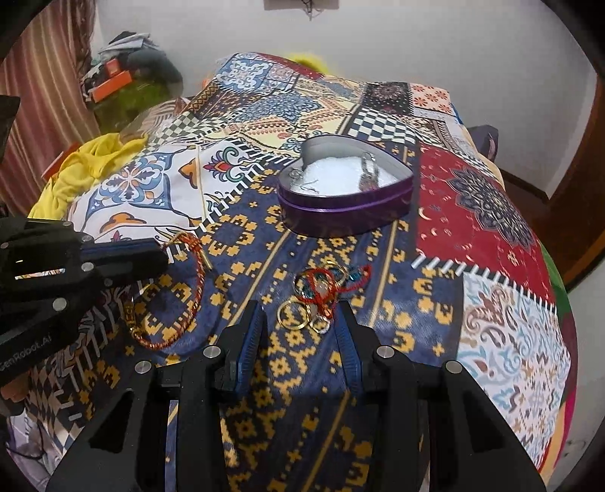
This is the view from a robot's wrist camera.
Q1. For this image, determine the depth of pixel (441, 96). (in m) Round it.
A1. approximately 0.48 m

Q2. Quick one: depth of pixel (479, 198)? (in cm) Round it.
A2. approximately 17 cm

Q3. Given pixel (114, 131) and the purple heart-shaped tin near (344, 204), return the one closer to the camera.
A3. the purple heart-shaped tin near (344, 204)

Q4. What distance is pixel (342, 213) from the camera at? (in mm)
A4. approximately 144 mm

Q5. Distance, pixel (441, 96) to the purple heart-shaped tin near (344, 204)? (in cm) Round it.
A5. approximately 68 cm

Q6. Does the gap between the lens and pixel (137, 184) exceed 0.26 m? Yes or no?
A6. no

